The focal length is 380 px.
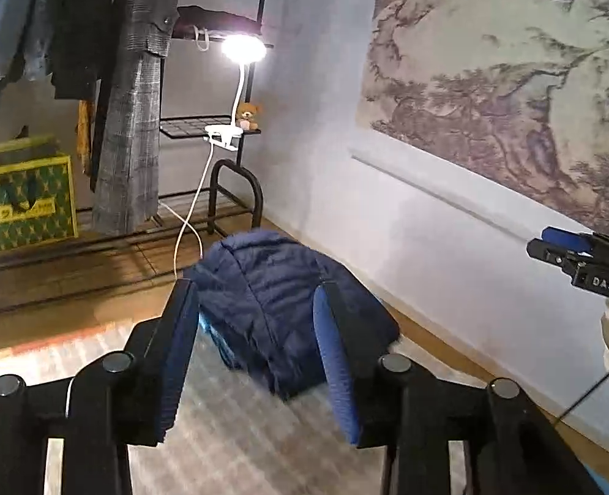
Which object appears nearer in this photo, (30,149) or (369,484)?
(369,484)

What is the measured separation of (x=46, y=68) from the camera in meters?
0.618

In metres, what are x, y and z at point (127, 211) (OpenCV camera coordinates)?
(-0.473, -0.090, 0.925)

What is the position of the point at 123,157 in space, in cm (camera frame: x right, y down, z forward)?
(-45.2, -22.0, 84.5)

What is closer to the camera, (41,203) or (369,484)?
(369,484)

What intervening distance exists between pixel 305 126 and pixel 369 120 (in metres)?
0.378

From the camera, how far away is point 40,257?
3.795 feet

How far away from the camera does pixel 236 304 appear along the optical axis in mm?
623

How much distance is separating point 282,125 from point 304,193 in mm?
339

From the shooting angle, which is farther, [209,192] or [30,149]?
[209,192]

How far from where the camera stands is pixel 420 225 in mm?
1297

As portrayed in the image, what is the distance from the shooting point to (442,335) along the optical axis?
1.315 meters

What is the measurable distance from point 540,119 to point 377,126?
60.4cm

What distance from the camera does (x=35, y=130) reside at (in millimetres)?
891

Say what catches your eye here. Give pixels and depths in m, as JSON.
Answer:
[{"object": "grey plaid cover", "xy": [252, 483], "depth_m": 0.457}, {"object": "folded navy puffer jacket", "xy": [283, 305], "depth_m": 0.642}]

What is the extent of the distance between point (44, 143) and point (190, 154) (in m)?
0.769

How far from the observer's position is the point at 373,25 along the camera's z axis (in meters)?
1.186

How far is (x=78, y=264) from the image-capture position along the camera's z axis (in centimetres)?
125.2
